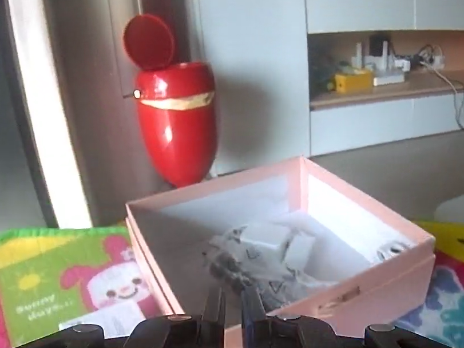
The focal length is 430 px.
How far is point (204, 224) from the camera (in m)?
0.439
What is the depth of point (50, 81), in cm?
107.5
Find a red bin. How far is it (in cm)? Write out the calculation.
Pixel: (174, 95)
Edges: (137, 105), (214, 90)
Size in the image = sqrt((214 - 137)^2 + (105 - 90)^2) = 78 px
Physical size ≈ 23.7 cm
Distance from the camera = focal length * physical size / size in the image = 430 * 23.7 / 78 = 130.7 cm
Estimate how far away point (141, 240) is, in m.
0.346
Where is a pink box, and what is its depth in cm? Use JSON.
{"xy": [171, 227], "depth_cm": 42.4}
